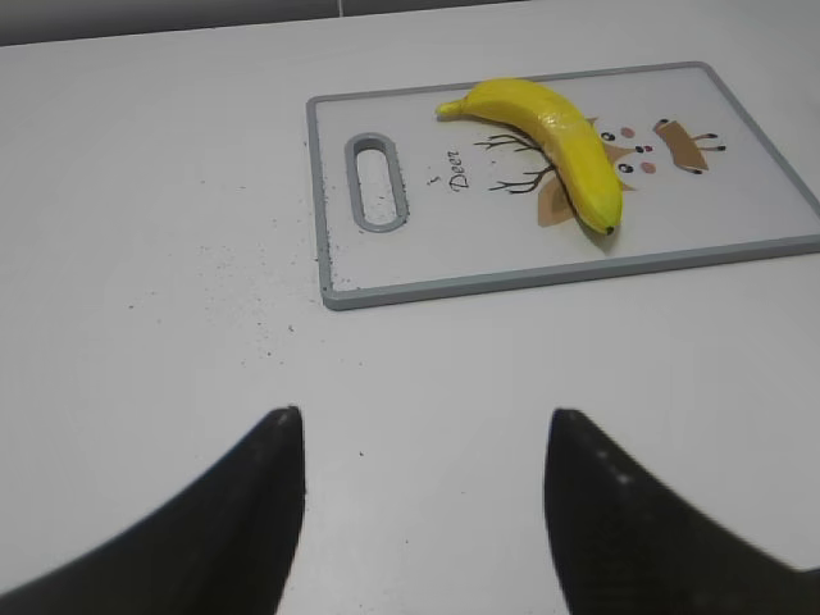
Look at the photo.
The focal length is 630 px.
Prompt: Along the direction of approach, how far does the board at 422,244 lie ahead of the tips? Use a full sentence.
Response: Along where the gripper points, the separation between its tips and the board is 31.7 centimetres.

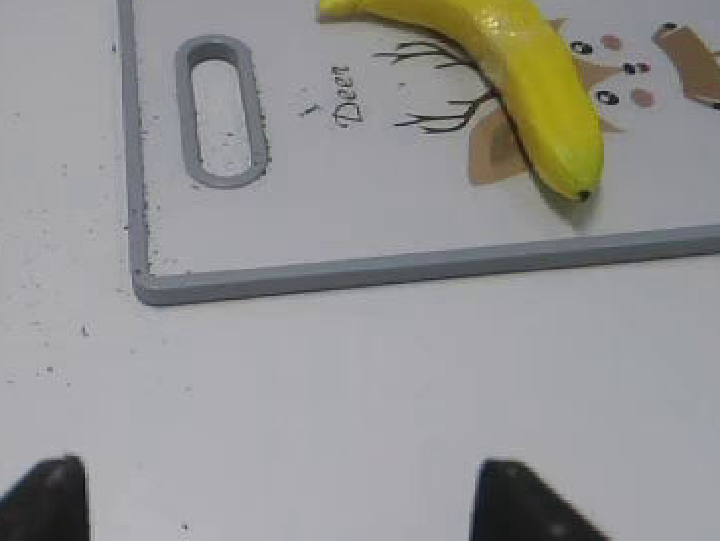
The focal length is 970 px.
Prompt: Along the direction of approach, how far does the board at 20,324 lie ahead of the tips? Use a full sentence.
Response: Along where the gripper points, the separation between its tips and the board at 20,324 is 27.1 centimetres.

